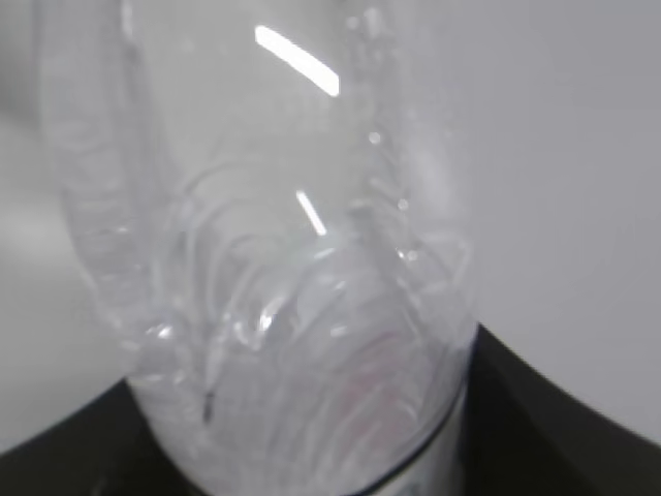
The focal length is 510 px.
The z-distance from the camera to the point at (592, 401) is 269mm.
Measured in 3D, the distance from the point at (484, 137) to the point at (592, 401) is 155mm.
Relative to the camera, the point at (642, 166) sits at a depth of 269mm.
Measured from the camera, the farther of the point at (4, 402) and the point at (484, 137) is the point at (484, 137).
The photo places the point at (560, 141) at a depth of 288mm.
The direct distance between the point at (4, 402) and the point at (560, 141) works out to 301mm.
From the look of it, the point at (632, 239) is 269mm from the camera.
